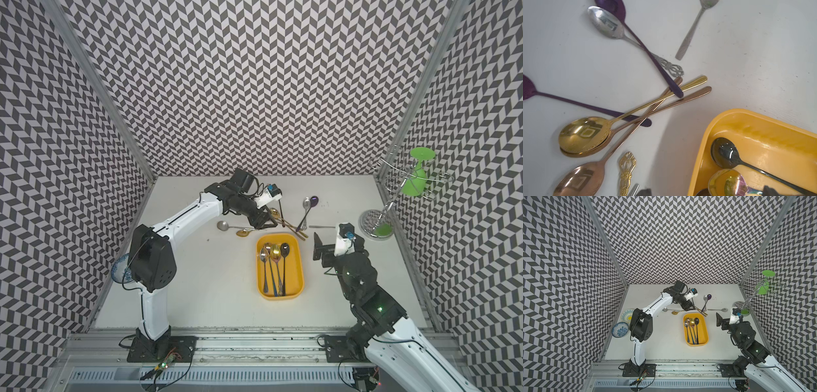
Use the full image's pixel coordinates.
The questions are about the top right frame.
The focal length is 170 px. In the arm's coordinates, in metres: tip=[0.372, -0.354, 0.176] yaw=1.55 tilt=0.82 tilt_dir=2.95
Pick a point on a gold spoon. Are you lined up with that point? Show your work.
Gold spoon: pixel (583, 134)
Where the gripper would land, going straight down: (676, 170)
Offset right in the picture ≈ -0.120 m
Offset up in the picture ≈ 0.043 m
Picture right, in the arm's axes = (cos(yaw), sin(yaw)) = (cos(1.55), sin(1.55)) = (0.021, 1.000)
Picture up, in the arm's axes = (-sin(yaw), cos(yaw)) = (-1.000, 0.021)
Move = offset right × picture right + offset up × picture up = -0.120 × (0.021, 1.000) + 0.043 × (-1.000, 0.021) = (-0.046, -0.119) m
Target = tip + move = (0.372, -0.354) + (-0.046, -0.119) = (0.326, -0.473) m
Distance to move = √((-0.046)² + (-0.119)²) = 0.128 m
Lined up (within 0.02 m)? 0.128 ≥ 0.02, so no
